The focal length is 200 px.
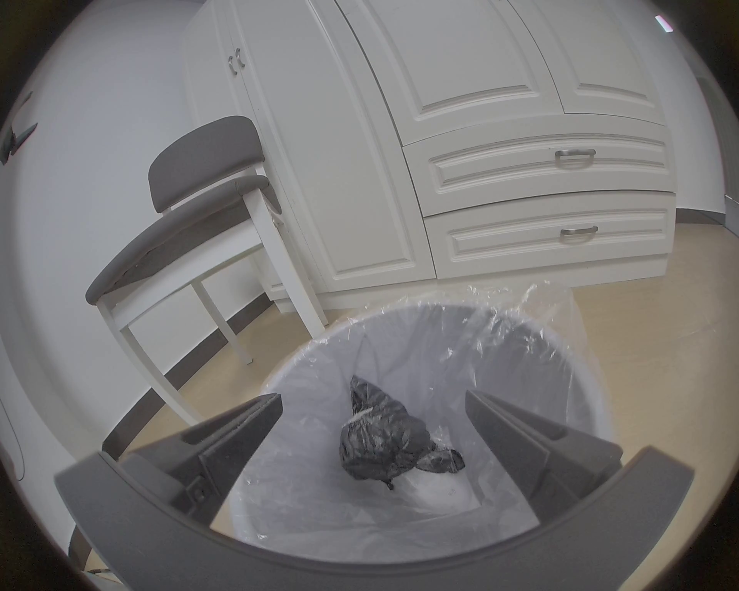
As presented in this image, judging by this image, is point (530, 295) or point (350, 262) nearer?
point (530, 295)

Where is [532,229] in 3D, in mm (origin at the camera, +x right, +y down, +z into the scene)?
(398, -163, 391)

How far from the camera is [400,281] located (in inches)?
24.38

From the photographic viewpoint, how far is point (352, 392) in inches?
7.93

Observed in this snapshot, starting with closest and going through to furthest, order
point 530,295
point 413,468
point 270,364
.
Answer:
point 413,468 → point 530,295 → point 270,364

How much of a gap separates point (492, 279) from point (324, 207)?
53.7 centimetres

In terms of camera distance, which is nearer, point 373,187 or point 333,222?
point 373,187

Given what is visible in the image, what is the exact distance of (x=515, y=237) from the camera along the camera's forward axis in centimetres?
42.1

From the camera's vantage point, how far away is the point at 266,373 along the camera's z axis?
57.2 cm

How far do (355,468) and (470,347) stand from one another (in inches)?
6.35

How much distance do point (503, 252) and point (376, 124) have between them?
0.454 metres

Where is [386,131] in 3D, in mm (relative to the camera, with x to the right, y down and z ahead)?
(41, -400, 399)

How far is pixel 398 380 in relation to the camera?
21.3 centimetres

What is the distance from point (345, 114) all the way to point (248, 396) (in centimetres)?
82.6

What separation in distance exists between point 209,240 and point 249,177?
0.328 feet

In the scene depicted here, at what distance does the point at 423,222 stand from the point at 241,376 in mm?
762

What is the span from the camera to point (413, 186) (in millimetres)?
456

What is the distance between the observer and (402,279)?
0.610m

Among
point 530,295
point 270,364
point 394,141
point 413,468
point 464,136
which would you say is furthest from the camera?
point 270,364

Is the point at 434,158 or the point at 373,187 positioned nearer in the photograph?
the point at 434,158

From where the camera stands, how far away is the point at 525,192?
35.4 cm

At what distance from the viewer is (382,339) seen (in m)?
0.202

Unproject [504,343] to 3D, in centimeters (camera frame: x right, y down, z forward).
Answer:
(10.2, 3.5, 13.1)
